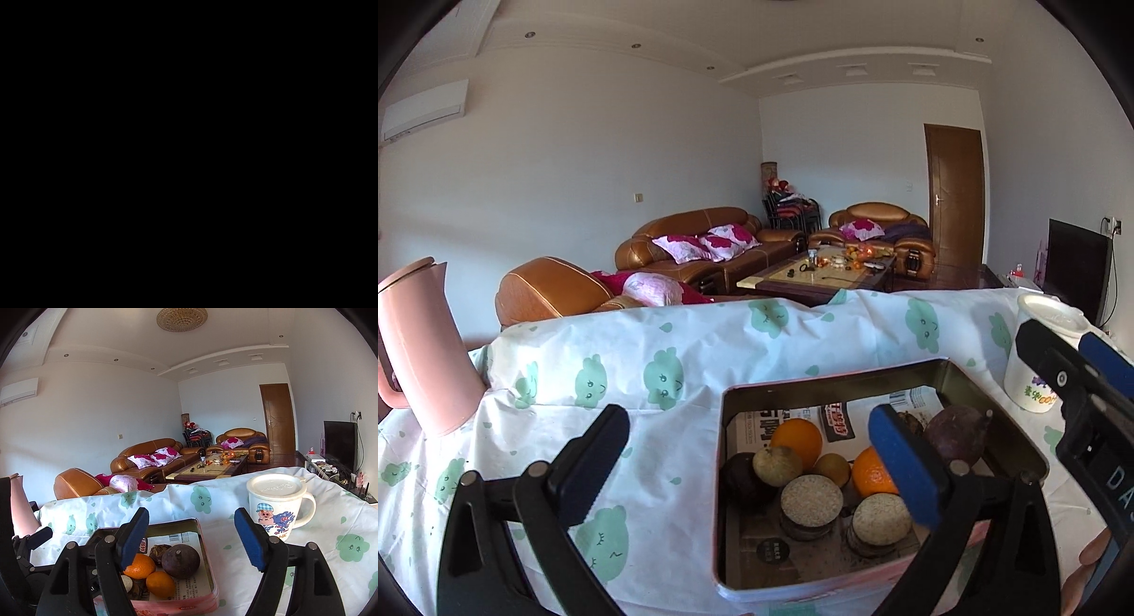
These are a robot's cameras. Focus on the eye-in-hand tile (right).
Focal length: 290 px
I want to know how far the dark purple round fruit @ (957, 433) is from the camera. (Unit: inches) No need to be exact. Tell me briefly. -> From the viewpoint of this photo, the dark purple round fruit @ (957, 433) is 5 inches away.
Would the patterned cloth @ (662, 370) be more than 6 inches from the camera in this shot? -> Yes.
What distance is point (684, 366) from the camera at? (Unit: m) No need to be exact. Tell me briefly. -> Point (684, 366) lies at roughly 0.28 meters from the camera.
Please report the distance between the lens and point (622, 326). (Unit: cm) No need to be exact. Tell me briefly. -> From the viewpoint of this photo, point (622, 326) is 31 centimeters away.
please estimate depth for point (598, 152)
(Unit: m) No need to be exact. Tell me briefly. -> The camera is separated from point (598, 152) by 2.05 meters.
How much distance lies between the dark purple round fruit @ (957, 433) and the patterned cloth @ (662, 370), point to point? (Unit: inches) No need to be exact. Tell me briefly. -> Between the dark purple round fruit @ (957, 433) and the patterned cloth @ (662, 370), the distance is 10 inches.
